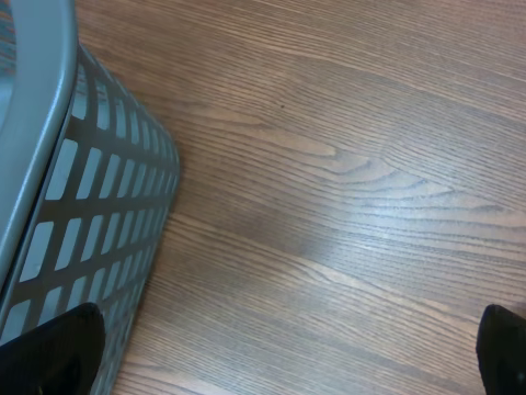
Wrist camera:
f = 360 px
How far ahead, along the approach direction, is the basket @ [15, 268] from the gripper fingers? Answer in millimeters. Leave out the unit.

43

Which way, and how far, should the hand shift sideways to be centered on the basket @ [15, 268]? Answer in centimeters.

left 10.7

